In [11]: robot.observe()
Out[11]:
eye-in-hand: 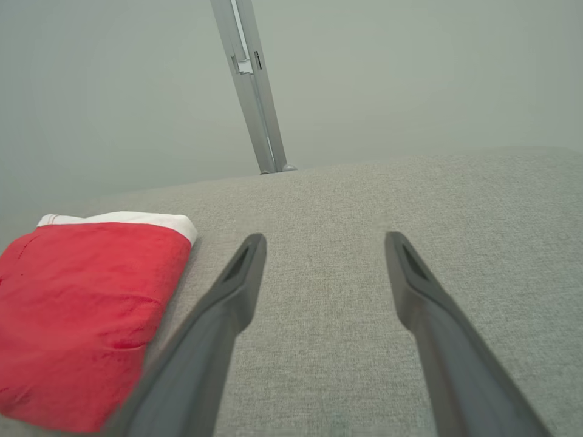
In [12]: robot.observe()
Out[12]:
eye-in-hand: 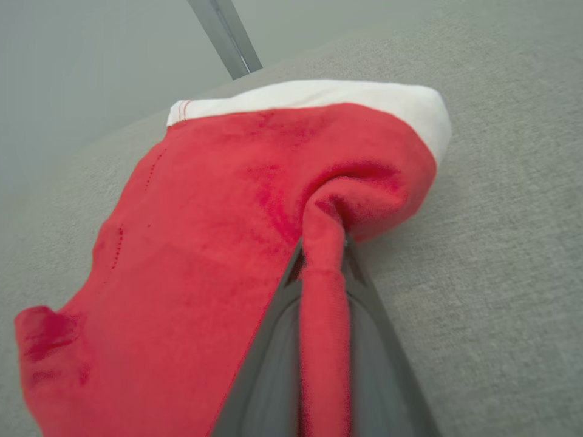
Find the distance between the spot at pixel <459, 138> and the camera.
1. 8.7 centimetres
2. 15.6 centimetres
2.
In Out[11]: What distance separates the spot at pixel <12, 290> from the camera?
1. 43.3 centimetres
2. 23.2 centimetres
2.
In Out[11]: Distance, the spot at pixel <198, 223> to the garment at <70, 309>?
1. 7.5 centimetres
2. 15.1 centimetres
2.
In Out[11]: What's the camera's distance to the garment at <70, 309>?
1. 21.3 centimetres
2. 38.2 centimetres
1.
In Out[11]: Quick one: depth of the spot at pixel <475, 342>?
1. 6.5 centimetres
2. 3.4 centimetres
1.
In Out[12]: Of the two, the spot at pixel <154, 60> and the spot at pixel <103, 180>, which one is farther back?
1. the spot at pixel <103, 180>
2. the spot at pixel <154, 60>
2.
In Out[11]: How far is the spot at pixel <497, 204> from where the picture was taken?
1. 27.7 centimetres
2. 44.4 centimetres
1.
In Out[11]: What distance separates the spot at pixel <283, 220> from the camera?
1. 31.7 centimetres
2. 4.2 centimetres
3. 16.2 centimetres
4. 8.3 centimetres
1.
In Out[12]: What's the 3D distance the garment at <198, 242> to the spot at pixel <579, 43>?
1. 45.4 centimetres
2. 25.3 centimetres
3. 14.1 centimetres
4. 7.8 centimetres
2.
